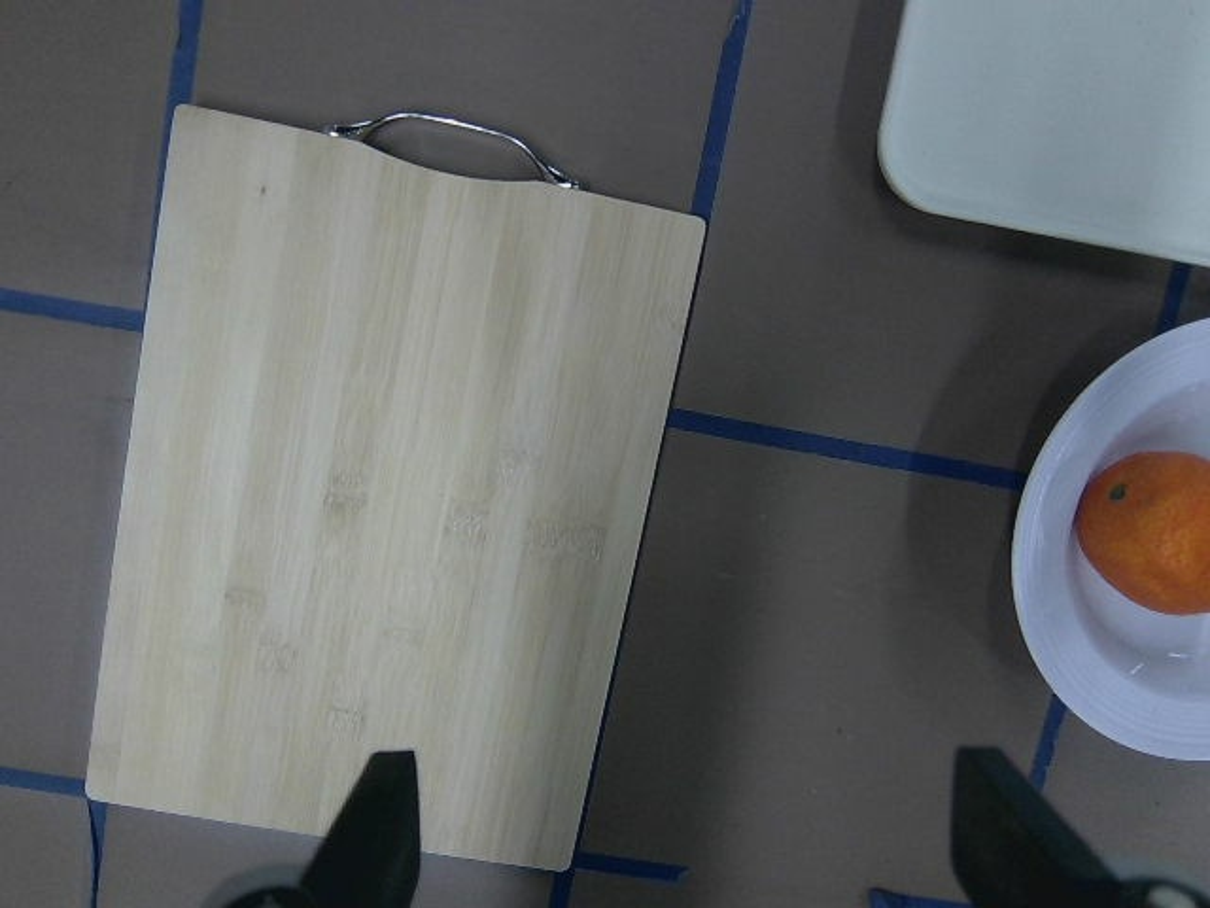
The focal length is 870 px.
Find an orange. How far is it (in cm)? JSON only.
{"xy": [1144, 509], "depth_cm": 39.3}
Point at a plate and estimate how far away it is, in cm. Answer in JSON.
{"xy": [1127, 666], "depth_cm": 43.9}
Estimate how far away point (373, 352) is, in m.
0.404
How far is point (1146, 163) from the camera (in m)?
0.417
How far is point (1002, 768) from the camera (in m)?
0.136
